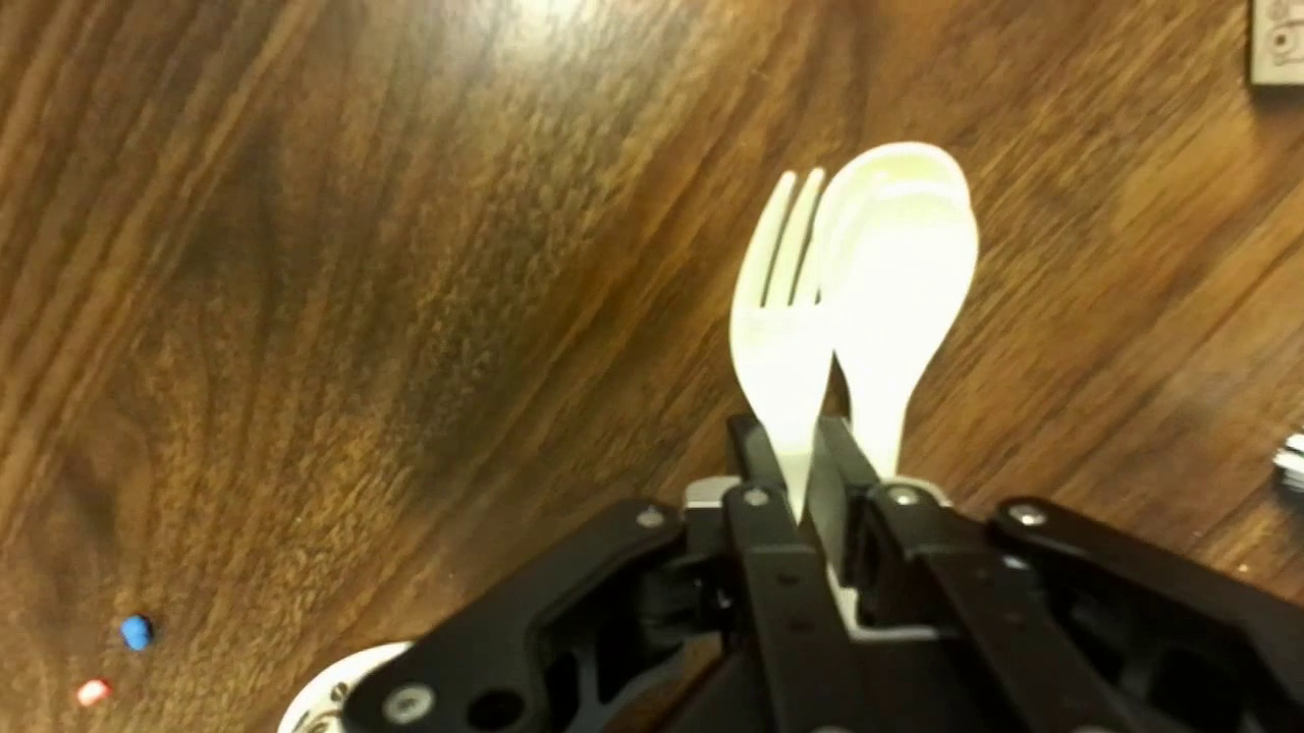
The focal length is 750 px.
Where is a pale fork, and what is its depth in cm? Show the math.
Pixel: (779, 351)
Edge pixels: (731, 348), (832, 343)
Size in the image = √((832 − 731)² + (348 − 343)²) = 101 px
Physical size ≈ 2.5 cm
Depth = focal length × physical size / size in the image = 750 × 2.5 / 101 = 18.6 cm
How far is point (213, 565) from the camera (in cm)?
20.9
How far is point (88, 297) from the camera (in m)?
0.181
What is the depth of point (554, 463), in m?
0.205
